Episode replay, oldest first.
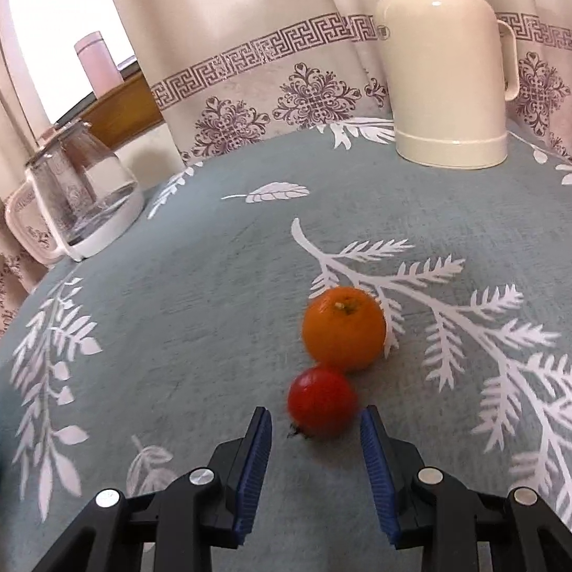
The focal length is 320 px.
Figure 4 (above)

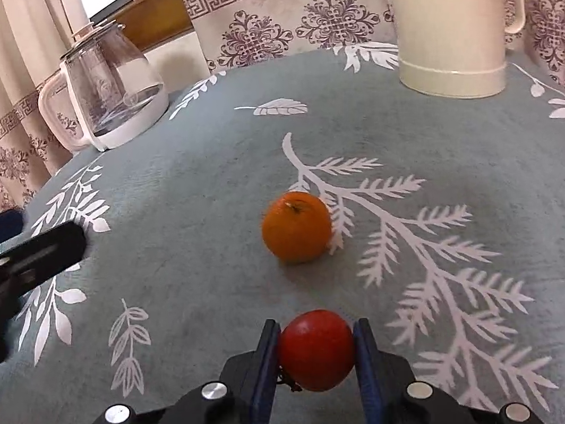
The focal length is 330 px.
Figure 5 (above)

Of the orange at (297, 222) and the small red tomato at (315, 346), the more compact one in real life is the small red tomato.
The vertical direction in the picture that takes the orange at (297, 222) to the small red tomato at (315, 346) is down.
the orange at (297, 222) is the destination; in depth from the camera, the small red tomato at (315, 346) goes farther
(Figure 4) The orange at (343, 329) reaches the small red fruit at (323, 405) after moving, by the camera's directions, 0.009 meters to the left, 0.029 meters down and 0.013 meters back.
